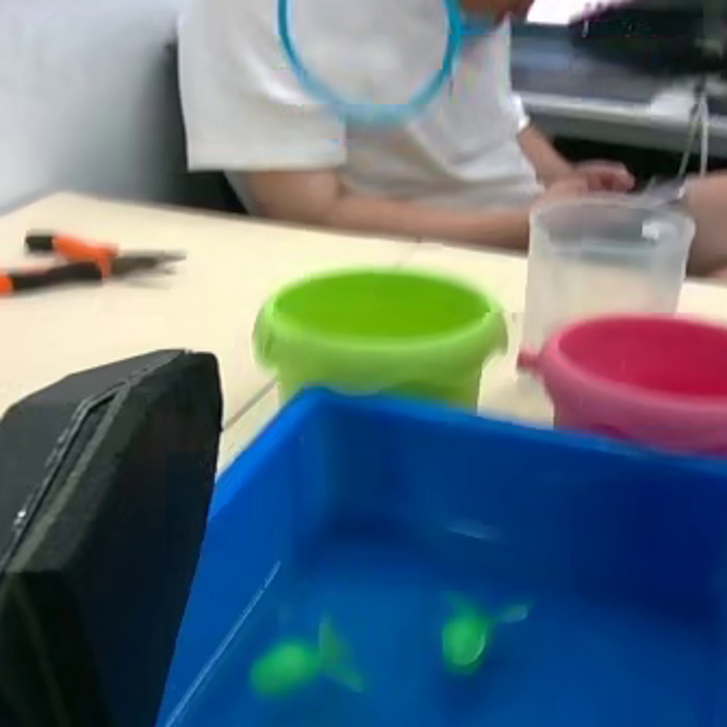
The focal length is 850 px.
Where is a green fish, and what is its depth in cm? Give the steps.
Pixel: (291, 665)
Endpoints: (265, 696), (347, 652)
Size in pixels = √((347 − 265)² + (696 − 652)²) = 93 px
True size ≈ 3.3 cm
Depth = focal length × true size ÷ size in pixels = 850 × 3.3 ÷ 93 = 30.2 cm
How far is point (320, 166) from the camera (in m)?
0.850
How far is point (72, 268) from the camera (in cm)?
63.4
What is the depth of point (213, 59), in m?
0.805
